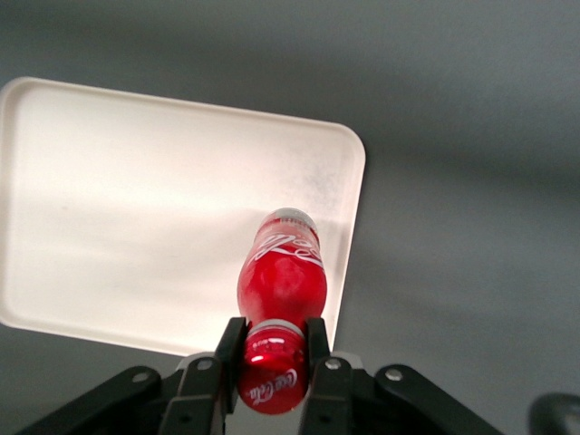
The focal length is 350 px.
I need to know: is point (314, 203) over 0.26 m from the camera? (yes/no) Yes.
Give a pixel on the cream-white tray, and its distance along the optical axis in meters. (137, 208), 0.373 m
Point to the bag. I can't spot any bag.
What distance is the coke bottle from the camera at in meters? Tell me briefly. The depth of the coke bottle is 0.163 m.
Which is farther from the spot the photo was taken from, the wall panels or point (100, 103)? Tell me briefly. I don't see any wall panels in this image.
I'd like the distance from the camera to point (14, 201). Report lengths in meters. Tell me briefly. The camera is separated from point (14, 201) by 0.376 m.
